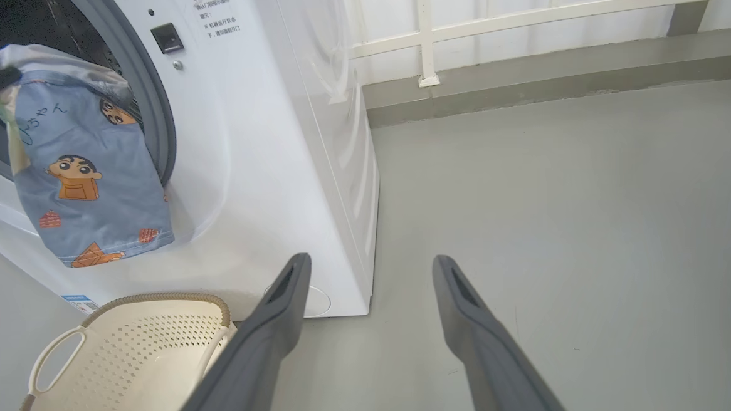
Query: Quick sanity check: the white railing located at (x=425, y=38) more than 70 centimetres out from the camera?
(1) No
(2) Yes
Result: 2
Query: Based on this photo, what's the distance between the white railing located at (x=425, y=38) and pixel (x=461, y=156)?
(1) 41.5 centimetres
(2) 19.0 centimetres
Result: 1
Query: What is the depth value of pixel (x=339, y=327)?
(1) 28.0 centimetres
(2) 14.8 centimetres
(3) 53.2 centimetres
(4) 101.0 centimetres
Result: 3
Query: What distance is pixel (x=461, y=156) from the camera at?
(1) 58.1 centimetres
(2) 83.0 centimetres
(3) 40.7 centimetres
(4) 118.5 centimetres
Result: 2
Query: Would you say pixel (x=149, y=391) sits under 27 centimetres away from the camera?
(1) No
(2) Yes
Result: 1
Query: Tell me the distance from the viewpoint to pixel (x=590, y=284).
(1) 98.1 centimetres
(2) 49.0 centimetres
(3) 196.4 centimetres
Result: 2
